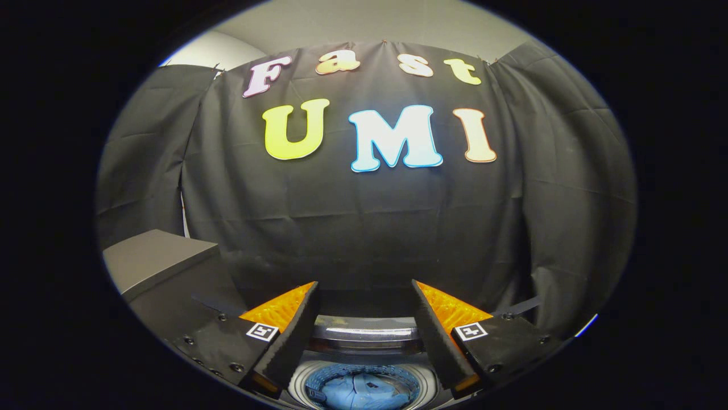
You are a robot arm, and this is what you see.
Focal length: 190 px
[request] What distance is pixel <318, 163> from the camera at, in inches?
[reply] 27.9 in
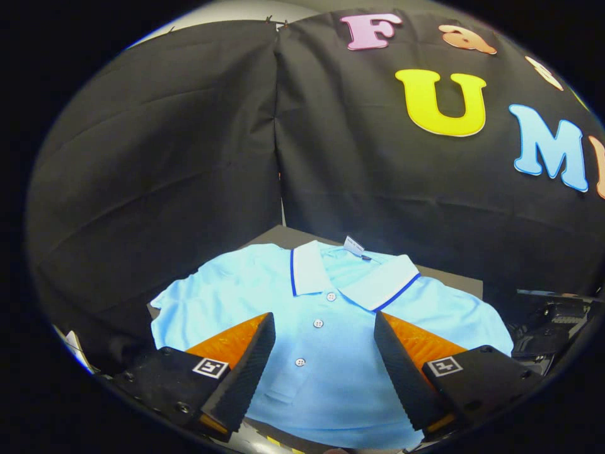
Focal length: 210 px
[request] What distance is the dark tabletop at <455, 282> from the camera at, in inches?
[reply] 8.1 in
